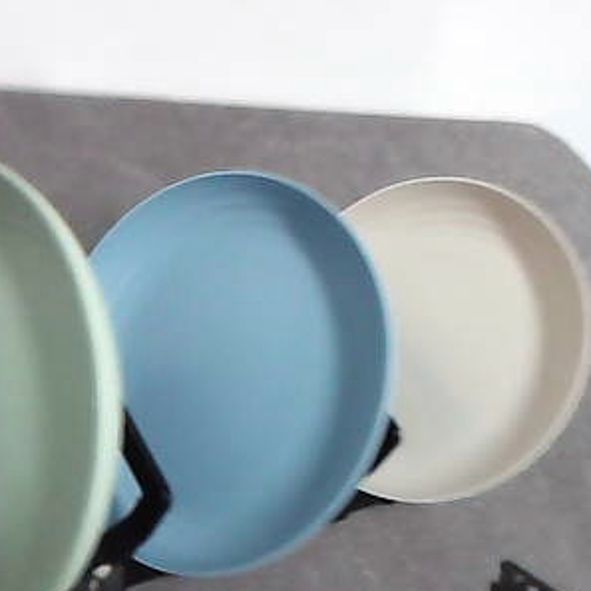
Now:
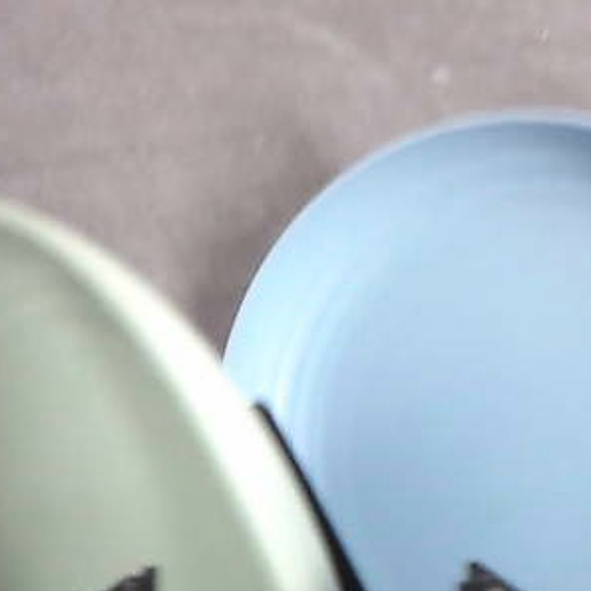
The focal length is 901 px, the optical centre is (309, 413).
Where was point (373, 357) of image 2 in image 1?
[155, 316]
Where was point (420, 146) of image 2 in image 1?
[181, 190]
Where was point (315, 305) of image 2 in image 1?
[120, 283]
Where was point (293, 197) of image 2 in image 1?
hidden
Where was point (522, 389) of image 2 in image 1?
[239, 327]
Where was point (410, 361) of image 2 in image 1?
[177, 317]
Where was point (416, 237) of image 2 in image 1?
[180, 243]
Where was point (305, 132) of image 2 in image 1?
hidden
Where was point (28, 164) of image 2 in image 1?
out of view
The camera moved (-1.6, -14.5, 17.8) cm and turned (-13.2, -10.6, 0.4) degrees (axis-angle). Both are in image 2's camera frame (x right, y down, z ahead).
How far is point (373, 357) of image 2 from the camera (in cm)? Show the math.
Same point in image 1: (155, 316)
Lens distortion: small
Without the rotation = (155, 316) rotated by (13.2, 10.6, -0.4) degrees = (319, 100)
Parallax in y = 100 − 357 = -257 px
Pixels from centre = 100 − 413 = -313 px
Depth = (focal length × move down − pixels from centre × move ahead) ÷ parallax = (901 × (-14.5) − (-313) × 17.8) ÷ (-257) = (-13064.5 − (-5571.4)) ÷ (-257) = -7493.1 ÷ (-257) = 29.2 cm
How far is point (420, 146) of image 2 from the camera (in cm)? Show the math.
Same point in image 1: (181, 190)
Lens distortion: small
Without the rotation = (181, 190) rotated by (13.2, 10.6, -0.4) degrees = (343, -45)
Parallax in y = -45 − 146 = -191 px
Pixels from centre = -45 − 413 = -458 px
Depth = (focal length × move down − pixels from centre × move ahead) ÷ parallax = (901 × (-14.5) − (-458) × 17.8) ÷ (-191) = (-13064.5 − (-8152.4)) ÷ (-191) = -4912.1 ÷ (-191) = 25.7 cm
